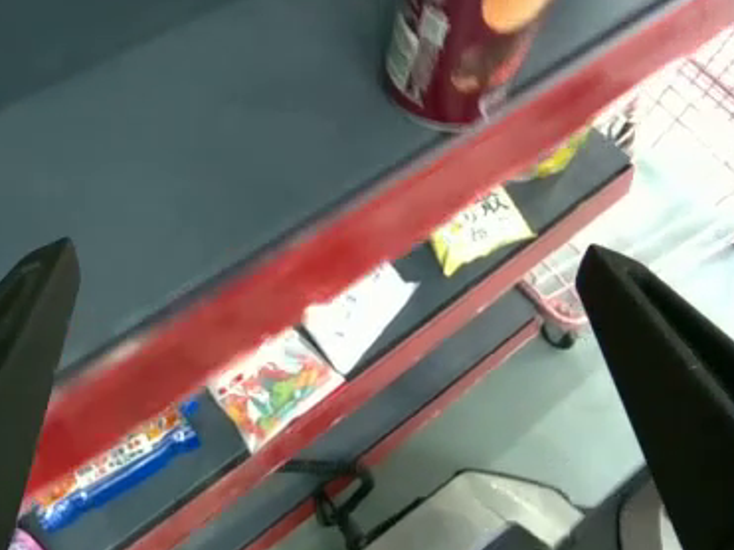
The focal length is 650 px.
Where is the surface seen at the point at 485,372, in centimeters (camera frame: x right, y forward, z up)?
(21.6, 123.0, -18.2)

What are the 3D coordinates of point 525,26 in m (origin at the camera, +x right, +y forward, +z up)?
(0.069, 0.299, 0.109)

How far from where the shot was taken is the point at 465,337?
4.013 feet

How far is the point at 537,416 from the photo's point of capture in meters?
1.298

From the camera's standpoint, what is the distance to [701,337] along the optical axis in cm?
10.6

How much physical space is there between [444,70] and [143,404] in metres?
0.205

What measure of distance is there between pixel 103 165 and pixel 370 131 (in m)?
0.133

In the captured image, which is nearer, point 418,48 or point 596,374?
point 418,48

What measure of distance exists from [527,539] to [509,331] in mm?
391

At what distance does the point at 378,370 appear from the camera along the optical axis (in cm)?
73.8

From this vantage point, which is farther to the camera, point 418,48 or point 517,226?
point 517,226

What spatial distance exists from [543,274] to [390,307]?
24.86 inches

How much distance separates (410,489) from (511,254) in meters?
0.543

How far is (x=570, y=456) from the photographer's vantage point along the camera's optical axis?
50.63 inches

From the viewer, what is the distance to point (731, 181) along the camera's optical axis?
58.49 inches

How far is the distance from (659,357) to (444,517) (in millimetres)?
927

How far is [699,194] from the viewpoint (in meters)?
1.489

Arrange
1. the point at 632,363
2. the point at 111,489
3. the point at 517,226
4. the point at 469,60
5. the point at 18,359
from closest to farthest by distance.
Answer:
the point at 18,359
the point at 632,363
the point at 469,60
the point at 111,489
the point at 517,226

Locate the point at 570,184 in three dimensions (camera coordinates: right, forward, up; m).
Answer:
(0.265, 0.898, 0.117)

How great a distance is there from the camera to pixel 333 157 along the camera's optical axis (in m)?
0.322

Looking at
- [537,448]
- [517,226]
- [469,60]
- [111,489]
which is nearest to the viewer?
[469,60]

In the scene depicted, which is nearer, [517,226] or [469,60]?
[469,60]

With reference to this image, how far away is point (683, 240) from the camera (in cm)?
143.6
